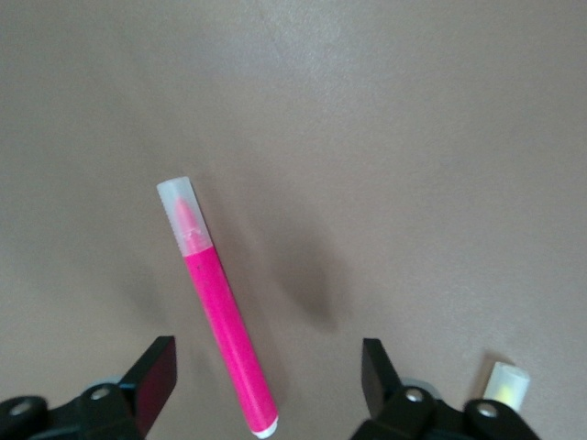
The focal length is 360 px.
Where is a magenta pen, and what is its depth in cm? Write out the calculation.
Position in the image: (218, 307)
Endpoints: (205, 313), (235, 302)
Size in pixels = sqrt((235 - 205)^2 + (313 - 302)^2) = 32 px
Physical size: about 1.4 cm
Depth = focal length * physical size / size in pixels = 360 * 1.4 / 32 = 15.7 cm
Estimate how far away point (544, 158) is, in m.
0.165
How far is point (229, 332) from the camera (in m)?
0.169
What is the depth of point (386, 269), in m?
0.173
